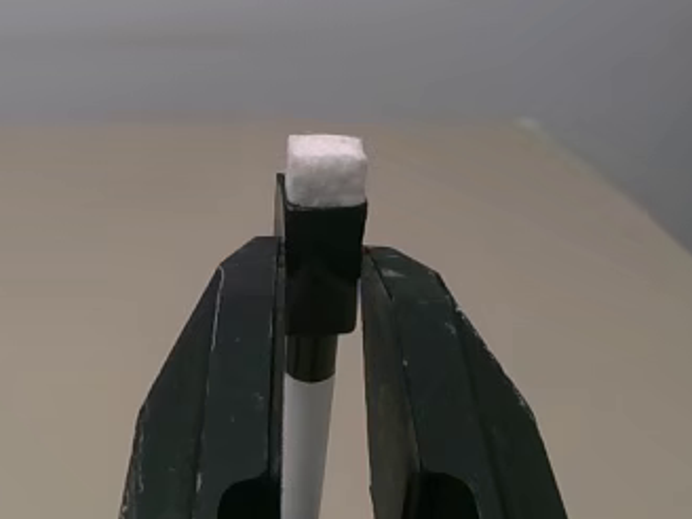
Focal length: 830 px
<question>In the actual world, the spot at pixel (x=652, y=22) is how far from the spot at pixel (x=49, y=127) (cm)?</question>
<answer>97.3 cm</answer>
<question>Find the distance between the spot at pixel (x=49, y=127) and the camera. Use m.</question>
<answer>0.971 m</answer>
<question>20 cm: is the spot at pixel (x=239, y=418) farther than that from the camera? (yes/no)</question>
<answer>No</answer>
